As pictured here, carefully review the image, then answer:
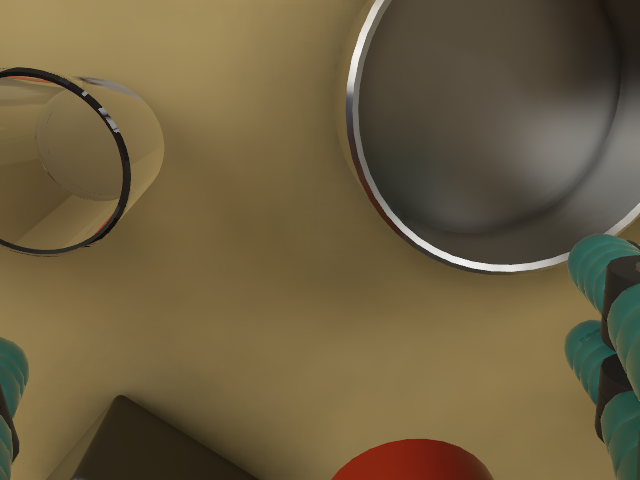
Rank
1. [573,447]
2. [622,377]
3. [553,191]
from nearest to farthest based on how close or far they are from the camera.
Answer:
[622,377], [553,191], [573,447]

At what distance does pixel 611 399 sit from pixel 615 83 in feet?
0.403

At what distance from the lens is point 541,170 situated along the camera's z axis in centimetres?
18.7

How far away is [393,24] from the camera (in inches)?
6.63

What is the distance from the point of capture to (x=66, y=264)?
191 millimetres

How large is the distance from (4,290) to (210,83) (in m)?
0.111

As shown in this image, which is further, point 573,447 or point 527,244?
point 573,447

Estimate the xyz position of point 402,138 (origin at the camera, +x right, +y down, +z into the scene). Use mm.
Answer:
(29, -36, 180)

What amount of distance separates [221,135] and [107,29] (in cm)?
4.9

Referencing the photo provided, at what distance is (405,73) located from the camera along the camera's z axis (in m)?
0.173

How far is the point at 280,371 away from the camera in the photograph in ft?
0.691

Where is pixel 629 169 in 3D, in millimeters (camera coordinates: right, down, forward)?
(102, -23, 168)

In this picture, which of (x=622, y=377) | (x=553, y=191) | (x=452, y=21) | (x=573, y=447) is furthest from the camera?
(x=573, y=447)

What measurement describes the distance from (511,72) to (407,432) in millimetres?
152

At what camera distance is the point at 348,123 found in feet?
0.471

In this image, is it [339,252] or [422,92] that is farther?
[339,252]

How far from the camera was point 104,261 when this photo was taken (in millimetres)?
192

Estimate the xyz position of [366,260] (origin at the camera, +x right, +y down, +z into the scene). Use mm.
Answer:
(18, 8, 198)

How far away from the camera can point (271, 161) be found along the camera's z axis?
0.184 m

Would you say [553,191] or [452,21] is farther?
[553,191]

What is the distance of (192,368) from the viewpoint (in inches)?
8.18

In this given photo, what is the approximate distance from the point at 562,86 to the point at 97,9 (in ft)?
0.520

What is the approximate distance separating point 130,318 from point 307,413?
0.083 metres
